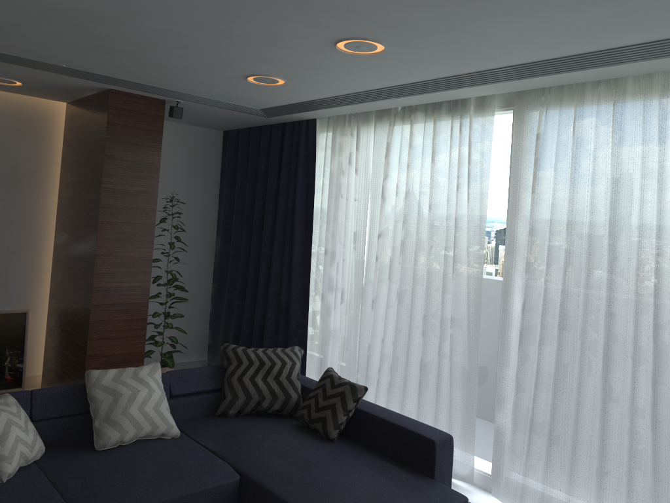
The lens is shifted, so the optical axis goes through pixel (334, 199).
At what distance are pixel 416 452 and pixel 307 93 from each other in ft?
7.94

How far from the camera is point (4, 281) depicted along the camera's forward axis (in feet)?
16.4

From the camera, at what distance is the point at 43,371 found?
5.07 metres

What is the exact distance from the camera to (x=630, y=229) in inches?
123

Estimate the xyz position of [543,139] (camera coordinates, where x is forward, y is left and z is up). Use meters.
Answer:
(3.45, -1.24, 0.36)

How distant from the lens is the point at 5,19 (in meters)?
2.90

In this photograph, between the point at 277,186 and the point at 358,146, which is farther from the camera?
the point at 277,186

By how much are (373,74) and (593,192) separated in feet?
4.66

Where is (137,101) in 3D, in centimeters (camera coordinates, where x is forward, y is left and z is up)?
(455, 155, 78)

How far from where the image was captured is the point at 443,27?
2558mm

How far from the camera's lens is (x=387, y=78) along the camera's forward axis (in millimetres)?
3504

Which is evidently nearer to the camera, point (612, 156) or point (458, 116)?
point (612, 156)

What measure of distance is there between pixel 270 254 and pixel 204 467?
2.56 metres

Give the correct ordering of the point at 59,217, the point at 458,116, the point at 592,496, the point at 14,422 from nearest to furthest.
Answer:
the point at 14,422, the point at 592,496, the point at 458,116, the point at 59,217

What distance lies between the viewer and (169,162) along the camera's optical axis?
5.84m

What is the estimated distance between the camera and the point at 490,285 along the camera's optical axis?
3.87 metres

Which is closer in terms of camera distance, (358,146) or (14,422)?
(14,422)

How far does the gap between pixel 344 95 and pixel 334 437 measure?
88.1 inches

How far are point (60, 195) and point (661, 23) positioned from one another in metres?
4.70

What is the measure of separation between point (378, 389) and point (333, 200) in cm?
157

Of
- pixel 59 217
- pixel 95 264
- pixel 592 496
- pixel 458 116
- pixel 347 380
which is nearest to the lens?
pixel 592 496

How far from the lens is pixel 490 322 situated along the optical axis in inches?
152

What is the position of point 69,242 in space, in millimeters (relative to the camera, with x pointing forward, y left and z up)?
(4817, 2211, -351)
